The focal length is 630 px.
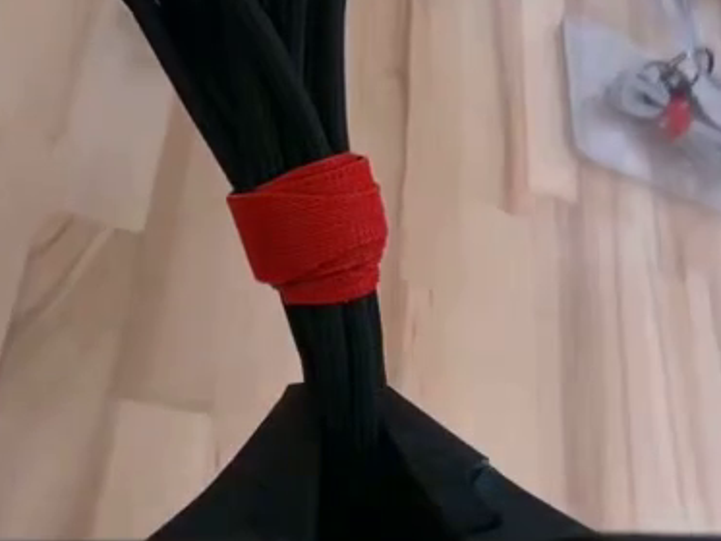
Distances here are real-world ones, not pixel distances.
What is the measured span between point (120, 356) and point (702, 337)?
1.282 feet

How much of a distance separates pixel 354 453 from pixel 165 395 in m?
0.200

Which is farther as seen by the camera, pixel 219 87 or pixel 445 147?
pixel 445 147

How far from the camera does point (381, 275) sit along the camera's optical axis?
1.135 ft

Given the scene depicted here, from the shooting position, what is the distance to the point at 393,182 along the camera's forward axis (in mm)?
373

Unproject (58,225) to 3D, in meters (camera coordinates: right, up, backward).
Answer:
(-0.137, 0.021, -0.270)

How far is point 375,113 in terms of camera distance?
38.5cm

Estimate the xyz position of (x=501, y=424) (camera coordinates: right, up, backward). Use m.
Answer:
(0.076, -0.085, -0.350)

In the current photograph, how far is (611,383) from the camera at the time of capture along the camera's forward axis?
1.315ft

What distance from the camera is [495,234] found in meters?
0.397

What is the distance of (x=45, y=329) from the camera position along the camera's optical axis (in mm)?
252

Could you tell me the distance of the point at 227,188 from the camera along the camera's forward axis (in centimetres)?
31.8

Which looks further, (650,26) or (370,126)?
(650,26)

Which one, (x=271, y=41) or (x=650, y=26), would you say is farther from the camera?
(x=650, y=26)

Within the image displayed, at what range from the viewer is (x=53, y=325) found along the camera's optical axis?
254 millimetres

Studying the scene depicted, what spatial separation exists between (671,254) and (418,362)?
240 mm

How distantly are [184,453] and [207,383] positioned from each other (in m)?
0.033
